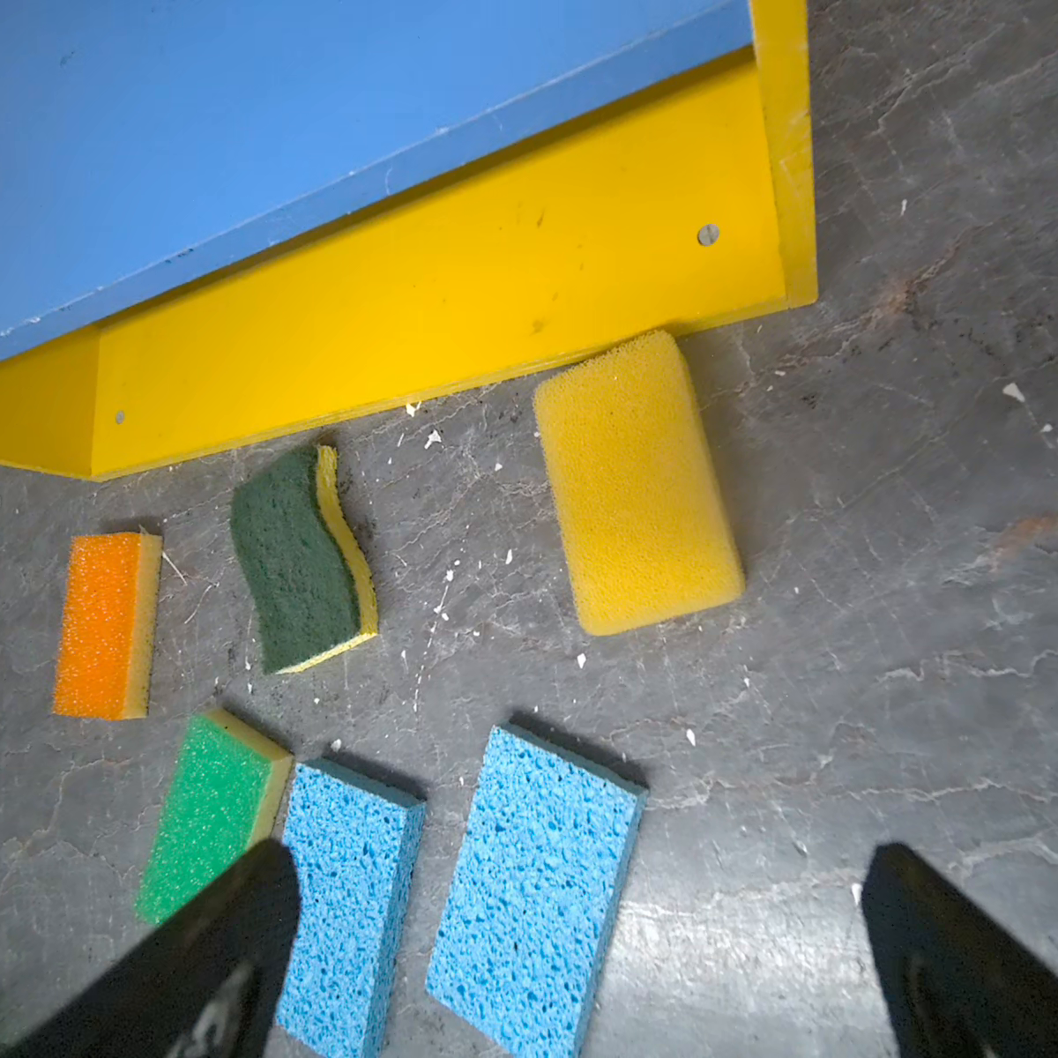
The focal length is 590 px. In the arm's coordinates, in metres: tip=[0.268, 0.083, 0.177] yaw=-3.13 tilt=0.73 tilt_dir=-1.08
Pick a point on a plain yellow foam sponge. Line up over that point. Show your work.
Plain yellow foam sponge: pixel (647, 534)
Where the gripper would land: (748, 729)
Error right in the image: about -0.034 m
Error up in the image: about 0.074 m
Image right, in the arm's axes = (cos(yaw), sin(yaw)) = (cos(-3.13), sin(-3.13)) = (-1.000, -0.012)
Image up, in the arm's axes = (-sin(yaw), cos(yaw)) = (0.012, -1.000)
Move = error right * image right + error up * image up = -0.034 * (-1.000, -0.012) + 0.074 * (0.012, -1.000) = (0.035, -0.074) m
New position = tip + move = (0.268, 0.083) + (0.035, -0.074) = (0.303, 0.009) m
Distance to move = sqrt(0.035^2 + (-0.074)^2) = 0.082 m
Lined up before the move (within 0.02 m)? 0.082 >= 0.02, so no
